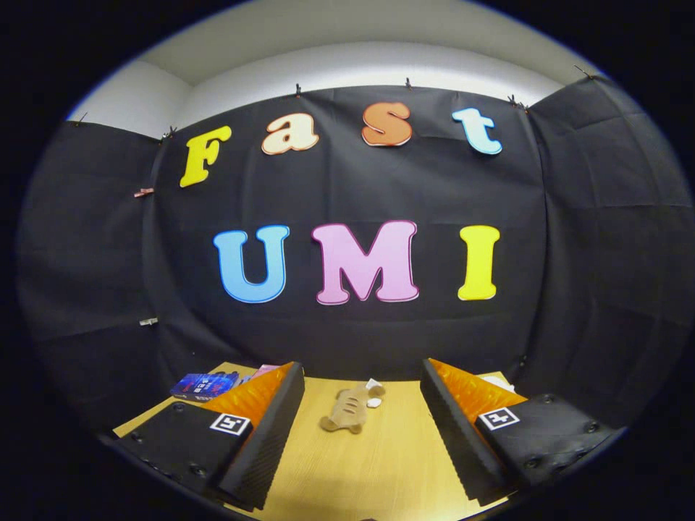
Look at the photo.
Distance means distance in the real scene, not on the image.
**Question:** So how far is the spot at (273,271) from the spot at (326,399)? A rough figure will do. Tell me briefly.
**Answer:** About 53 centimetres apart.

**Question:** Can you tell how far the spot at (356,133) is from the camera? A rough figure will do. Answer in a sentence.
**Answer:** That's 76 centimetres.

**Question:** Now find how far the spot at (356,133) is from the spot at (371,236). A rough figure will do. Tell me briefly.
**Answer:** 45 centimetres

